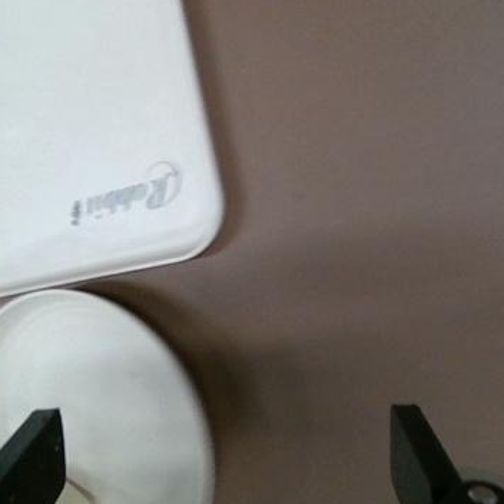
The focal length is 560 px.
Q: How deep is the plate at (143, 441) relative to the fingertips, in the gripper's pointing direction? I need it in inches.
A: 6.6 in
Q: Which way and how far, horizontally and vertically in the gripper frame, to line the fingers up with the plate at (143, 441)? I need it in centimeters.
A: 6.2 cm left and 10.2 cm down
